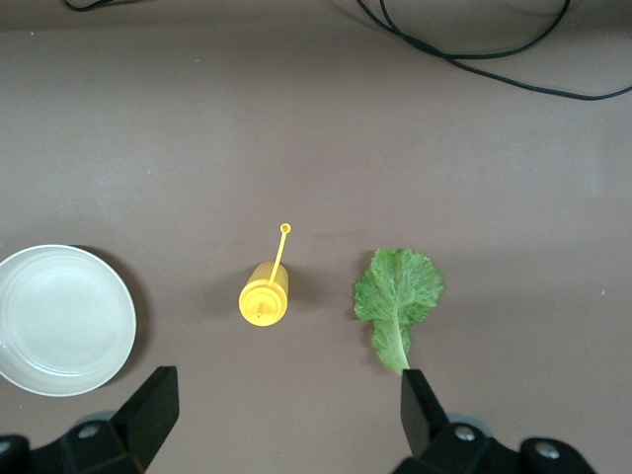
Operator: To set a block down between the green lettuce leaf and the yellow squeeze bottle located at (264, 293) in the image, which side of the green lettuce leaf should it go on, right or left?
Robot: Left.
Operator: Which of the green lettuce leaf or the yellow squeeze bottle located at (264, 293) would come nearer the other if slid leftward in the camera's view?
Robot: The green lettuce leaf.
